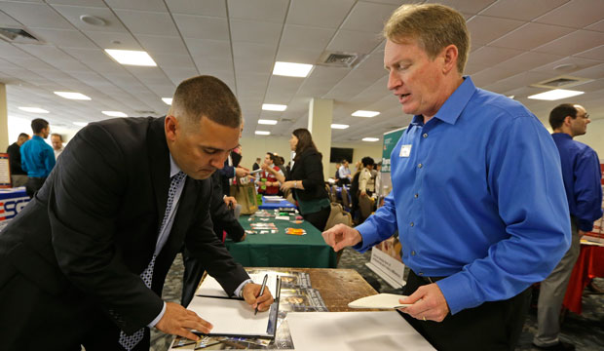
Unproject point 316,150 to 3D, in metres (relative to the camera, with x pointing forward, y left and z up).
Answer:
(3.18, -0.16, 0.28)

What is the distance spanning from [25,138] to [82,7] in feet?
15.0

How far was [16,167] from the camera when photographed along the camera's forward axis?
18.5ft

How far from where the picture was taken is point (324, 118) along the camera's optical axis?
6863 mm

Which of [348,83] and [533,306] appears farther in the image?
[348,83]

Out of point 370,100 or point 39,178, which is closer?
point 39,178

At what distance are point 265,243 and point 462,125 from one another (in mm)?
1466

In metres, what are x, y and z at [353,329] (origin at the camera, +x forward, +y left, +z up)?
(0.83, -0.15, -0.44)

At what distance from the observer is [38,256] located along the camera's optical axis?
32.1 inches

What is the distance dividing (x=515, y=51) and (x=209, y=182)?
14.9ft

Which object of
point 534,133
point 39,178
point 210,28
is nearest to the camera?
point 534,133

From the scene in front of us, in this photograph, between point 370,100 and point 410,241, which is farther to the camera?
point 370,100

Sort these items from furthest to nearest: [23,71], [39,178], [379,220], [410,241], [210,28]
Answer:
[23,71] > [39,178] > [210,28] > [379,220] > [410,241]

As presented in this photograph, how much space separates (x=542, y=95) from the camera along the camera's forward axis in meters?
5.86

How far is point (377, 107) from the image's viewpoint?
7.54 meters

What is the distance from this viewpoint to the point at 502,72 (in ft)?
15.4

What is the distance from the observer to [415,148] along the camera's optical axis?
2.92 feet

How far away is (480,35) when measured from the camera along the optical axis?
346 cm

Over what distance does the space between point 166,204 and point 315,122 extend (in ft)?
20.0

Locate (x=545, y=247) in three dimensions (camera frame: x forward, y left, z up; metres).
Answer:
(0.59, -0.50, -0.15)

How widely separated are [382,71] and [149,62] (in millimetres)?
3969

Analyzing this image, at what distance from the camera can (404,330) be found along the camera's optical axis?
32.8 inches

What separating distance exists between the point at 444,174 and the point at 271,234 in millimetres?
1612
